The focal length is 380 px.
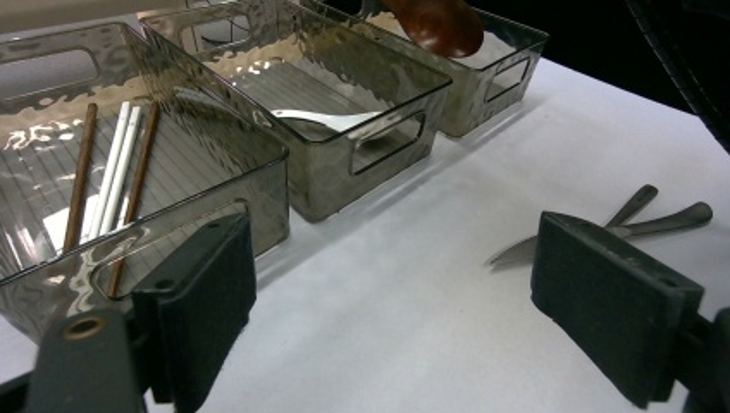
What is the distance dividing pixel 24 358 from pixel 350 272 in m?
0.187

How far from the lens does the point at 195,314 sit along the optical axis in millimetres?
67

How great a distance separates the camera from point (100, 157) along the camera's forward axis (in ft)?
1.042

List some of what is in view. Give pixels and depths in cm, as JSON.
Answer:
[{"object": "metal knife", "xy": [670, 221], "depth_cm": 31.7}]

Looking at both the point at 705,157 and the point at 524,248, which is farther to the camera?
the point at 705,157

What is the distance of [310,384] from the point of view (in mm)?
206

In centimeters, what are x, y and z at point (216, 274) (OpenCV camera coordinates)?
(-3.0, 1.4, 7.6)

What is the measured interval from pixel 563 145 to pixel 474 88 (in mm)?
131

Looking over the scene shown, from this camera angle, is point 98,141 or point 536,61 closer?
point 98,141

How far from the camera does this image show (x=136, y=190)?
288 millimetres

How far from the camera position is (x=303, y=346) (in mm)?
220

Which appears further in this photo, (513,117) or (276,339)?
(513,117)

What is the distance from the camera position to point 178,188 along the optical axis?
300 mm

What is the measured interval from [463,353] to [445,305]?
1.31 inches

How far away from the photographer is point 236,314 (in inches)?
3.38

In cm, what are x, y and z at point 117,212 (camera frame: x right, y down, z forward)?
(-18.2, 0.4, 27.4)

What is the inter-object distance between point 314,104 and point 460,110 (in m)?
0.156

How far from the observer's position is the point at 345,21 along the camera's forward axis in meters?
0.409
